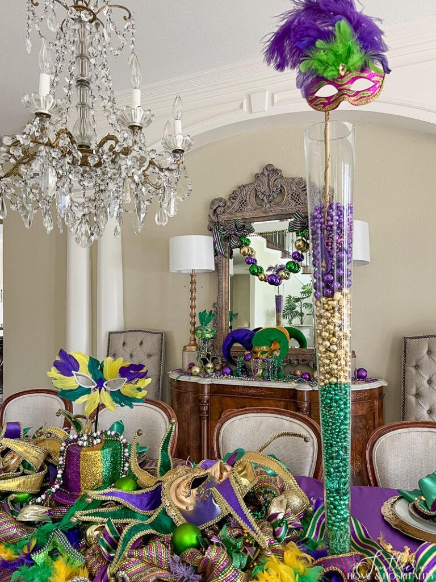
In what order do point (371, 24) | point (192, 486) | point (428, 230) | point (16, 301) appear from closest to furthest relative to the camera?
point (371, 24) < point (192, 486) < point (428, 230) < point (16, 301)

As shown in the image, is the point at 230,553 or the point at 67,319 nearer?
the point at 230,553

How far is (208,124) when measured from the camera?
3.78 meters

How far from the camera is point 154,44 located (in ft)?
10.7

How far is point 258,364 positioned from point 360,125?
1983 millimetres

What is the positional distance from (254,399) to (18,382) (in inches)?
121

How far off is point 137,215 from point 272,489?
3.86 ft

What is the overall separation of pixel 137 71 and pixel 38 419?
73.2 inches

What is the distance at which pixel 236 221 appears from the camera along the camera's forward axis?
3.78 meters

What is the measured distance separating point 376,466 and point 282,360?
163cm

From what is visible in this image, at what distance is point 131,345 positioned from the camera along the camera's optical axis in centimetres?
402

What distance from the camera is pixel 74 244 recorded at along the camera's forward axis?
4406 mm

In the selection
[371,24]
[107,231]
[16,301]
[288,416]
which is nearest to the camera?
[371,24]

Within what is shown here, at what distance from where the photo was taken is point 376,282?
3414mm

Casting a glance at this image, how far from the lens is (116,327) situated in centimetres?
423

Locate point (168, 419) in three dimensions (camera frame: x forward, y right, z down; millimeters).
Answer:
(2143, -234, 602)

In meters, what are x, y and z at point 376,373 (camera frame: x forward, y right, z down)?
(3.39, 1.18, 0.61)

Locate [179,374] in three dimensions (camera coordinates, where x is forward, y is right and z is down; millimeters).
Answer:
(3566, -304, 651)

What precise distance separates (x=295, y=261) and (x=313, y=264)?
8.45 feet

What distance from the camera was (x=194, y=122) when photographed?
3.84 metres

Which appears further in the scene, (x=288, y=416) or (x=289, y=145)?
(x=289, y=145)

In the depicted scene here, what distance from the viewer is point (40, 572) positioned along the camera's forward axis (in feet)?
3.24
